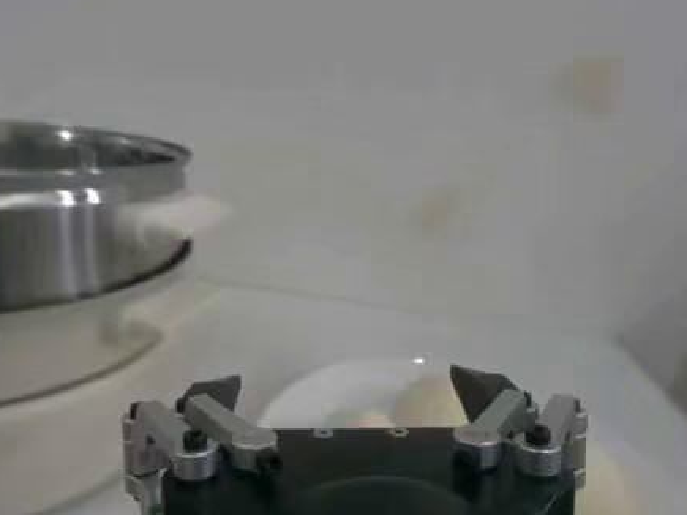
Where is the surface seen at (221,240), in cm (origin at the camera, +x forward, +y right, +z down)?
(70.8, -16.7, -2.3)

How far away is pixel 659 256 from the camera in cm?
68.3

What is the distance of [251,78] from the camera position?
0.663 meters

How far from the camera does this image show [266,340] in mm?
589

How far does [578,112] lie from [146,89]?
0.553 m

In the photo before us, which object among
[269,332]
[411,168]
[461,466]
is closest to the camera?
[461,466]

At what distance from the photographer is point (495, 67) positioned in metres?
0.639

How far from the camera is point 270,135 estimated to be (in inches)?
26.54

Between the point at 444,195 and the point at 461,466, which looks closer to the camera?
the point at 461,466

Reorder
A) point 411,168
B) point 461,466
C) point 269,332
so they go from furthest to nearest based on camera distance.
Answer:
point 411,168 > point 269,332 > point 461,466

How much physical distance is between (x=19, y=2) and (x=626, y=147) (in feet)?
2.622

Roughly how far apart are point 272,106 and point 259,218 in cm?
14.7

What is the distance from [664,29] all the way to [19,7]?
805 mm

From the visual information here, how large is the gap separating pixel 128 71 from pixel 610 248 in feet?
2.204

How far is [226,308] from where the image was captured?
63.3 cm

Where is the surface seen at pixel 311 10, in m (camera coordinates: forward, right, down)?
(0.638, -0.039, -0.304)

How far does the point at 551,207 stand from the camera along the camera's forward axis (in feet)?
2.218

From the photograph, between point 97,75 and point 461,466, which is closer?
point 461,466

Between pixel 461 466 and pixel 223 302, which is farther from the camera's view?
pixel 223 302

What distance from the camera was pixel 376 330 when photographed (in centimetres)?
69.8

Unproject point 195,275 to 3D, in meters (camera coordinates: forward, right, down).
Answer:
(0.706, -0.204, 0.025)

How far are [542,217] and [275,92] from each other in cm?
37.8

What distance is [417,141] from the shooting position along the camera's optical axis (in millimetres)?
664
